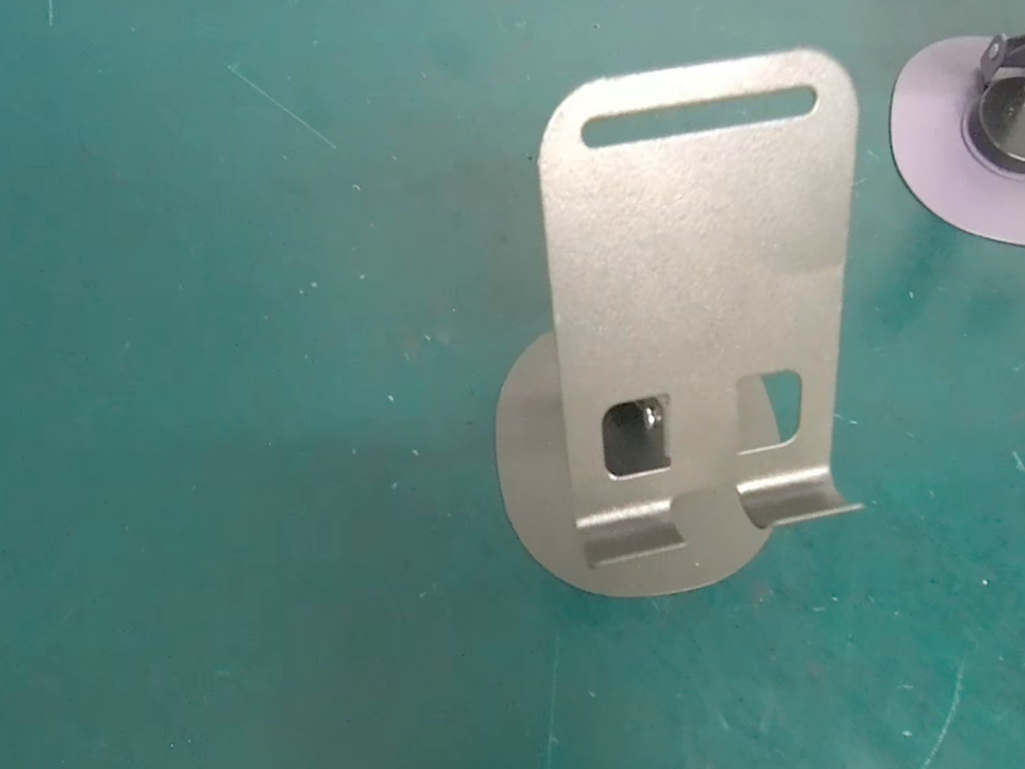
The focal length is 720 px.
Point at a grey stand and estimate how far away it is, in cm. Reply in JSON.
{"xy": [652, 477], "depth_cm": 15.2}
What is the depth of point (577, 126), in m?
0.120
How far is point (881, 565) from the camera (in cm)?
20.0
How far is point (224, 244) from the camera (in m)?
0.232
